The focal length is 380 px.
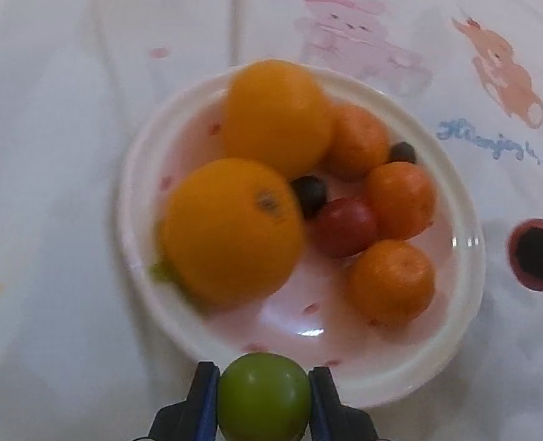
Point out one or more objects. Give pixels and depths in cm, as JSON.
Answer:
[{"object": "white cloth", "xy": [10, 366], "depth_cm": 12.3}]

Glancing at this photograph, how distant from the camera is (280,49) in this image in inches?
9.93

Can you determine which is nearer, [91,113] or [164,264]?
[164,264]

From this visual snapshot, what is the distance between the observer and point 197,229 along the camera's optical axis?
14.2cm

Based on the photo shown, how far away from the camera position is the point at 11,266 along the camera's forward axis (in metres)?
0.140

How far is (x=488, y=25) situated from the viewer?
354 millimetres

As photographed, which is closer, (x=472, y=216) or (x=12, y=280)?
(x=12, y=280)

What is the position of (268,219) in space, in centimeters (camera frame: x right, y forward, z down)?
(-0.1, 14.5, 0.0)

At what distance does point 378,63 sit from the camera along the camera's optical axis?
0.274 metres

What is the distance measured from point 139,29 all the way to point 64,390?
221 mm

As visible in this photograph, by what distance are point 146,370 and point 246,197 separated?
83mm

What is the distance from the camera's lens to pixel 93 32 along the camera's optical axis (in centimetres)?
21.5

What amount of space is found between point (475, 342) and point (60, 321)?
0.217 m

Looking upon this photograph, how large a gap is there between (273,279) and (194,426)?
0.080 metres

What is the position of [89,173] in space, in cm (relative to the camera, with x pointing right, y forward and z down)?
(-8.9, 17.4, -2.5)

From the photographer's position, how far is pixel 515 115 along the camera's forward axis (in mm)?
295

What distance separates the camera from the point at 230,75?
0.210m

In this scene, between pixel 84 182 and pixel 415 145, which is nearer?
pixel 84 182
